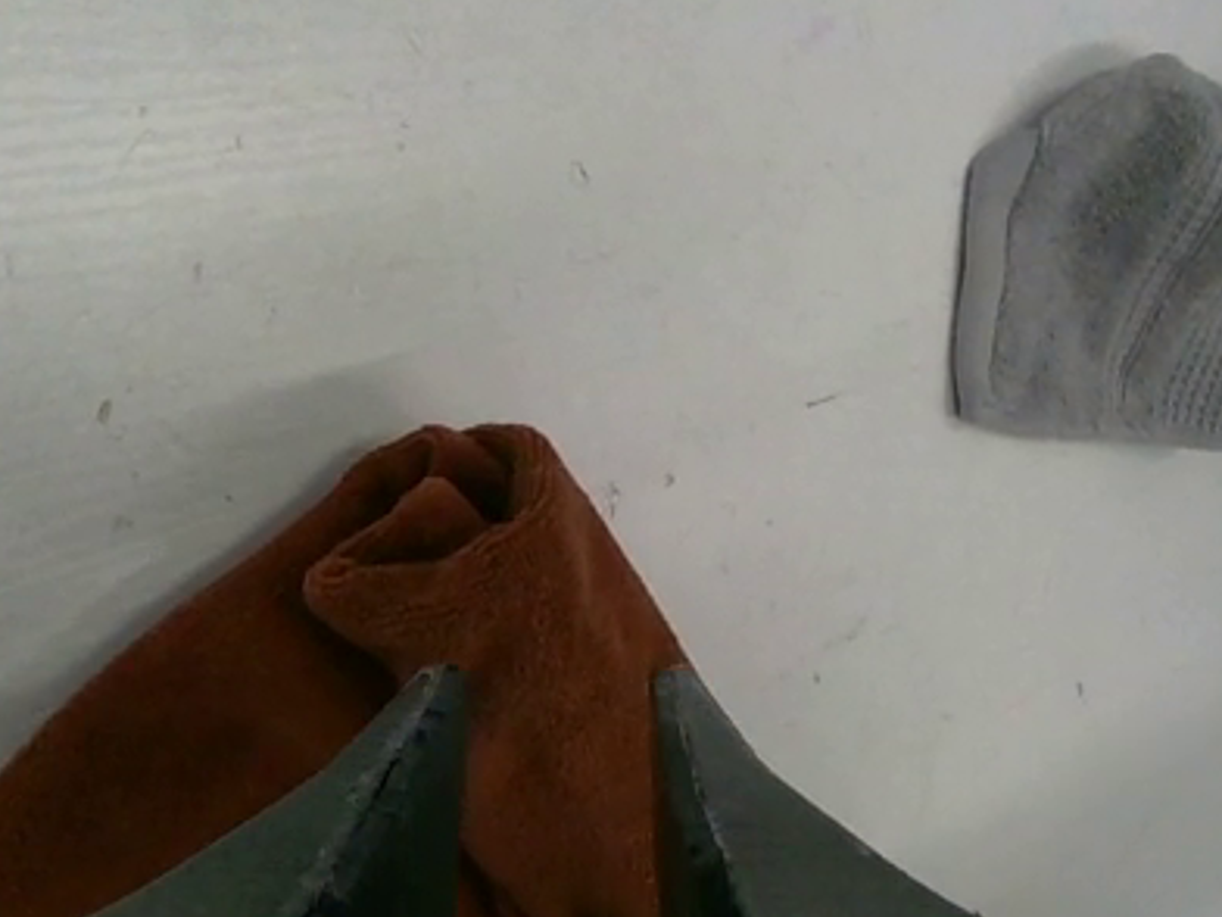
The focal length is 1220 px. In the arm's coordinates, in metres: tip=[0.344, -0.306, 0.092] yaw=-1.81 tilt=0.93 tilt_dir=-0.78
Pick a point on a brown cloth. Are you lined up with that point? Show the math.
Brown cloth: pixel (459, 550)
Spot straight below the gripper: (371, 610)
Error right in the image ≈ 0.013 m
Error up in the image ≈ 0.008 m
Image right, in the arm's axes = (cos(yaw), sin(yaw)) = (cos(-1.81), sin(-1.81)) = (-0.237, -0.972)
Image up, in the arm's axes = (-sin(yaw), cos(yaw)) = (0.972, -0.237)
Move = error right * image right + error up * image up = 0.013 * (-0.237, -0.972) + 0.008 * (0.972, -0.237) = (0.005, -0.015) m
Target = tip + move = (0.344, -0.306) + (0.005, -0.015) = (0.349, -0.321) m
Length of the move = sqrt(0.005^2 + (-0.015)^2) = 0.016 m
Lined up (within 0.02 m)? 0.016 < 0.02, so yes
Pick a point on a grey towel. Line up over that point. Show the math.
Grey towel: pixel (1192, 269)
Spot straight below the gripper: (371, 610)
Error right in the image ≈ 0.238 m
Error up in the image ≈ 0.067 m
Image right, in the arm's axes = (cos(yaw), sin(yaw)) = (cos(-1.81), sin(-1.81)) = (-0.237, -0.972)
Image up, in the arm's axes = (-sin(yaw), cos(yaw)) = (0.972, -0.237)
Move = error right * image right + error up * image up = 0.238 * (-0.237, -0.972) + 0.067 * (0.972, -0.237) = (0.009, -0.247) m
Target = tip + move = (0.344, -0.306) + (0.009, -0.247) = (0.353, -0.553) m
Length of the move = sqrt(0.009^2 + (-0.247)^2) = 0.247 m
Lined up before the move (within 0.02 m)? 0.247 >= 0.02, so no
